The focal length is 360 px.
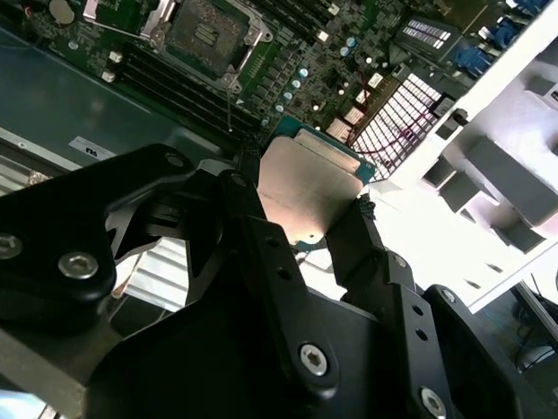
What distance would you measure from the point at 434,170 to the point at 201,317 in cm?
37.9

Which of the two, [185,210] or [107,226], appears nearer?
[107,226]

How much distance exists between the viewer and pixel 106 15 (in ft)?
1.010

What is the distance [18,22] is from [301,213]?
1.133 feet

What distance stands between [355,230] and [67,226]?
0.101 metres

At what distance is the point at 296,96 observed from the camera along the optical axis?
350mm

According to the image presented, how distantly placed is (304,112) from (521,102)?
0.230 metres

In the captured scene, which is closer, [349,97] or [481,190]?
[349,97]

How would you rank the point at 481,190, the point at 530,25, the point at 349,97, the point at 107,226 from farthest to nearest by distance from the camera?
the point at 481,190, the point at 349,97, the point at 530,25, the point at 107,226

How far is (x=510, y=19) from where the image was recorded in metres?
0.215

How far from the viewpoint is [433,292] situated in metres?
0.111

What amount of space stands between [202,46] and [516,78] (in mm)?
312

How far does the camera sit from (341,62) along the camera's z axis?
1.091ft

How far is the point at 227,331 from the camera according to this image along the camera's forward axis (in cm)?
6.9

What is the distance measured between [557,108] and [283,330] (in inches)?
16.46

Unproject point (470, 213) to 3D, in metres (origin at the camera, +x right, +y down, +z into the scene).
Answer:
(0.244, 0.006, 0.453)

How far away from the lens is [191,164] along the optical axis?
106 millimetres

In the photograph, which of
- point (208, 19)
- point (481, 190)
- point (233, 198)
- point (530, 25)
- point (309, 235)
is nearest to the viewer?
point (233, 198)

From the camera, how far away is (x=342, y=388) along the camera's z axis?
0.067 metres

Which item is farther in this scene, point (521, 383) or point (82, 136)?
point (82, 136)

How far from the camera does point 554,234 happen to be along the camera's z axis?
48.2 centimetres

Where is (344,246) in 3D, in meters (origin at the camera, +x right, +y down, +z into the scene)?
(0.026, 0.015, 0.143)

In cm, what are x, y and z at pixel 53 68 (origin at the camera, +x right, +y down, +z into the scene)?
(-20.7, -12.9, 32.1)
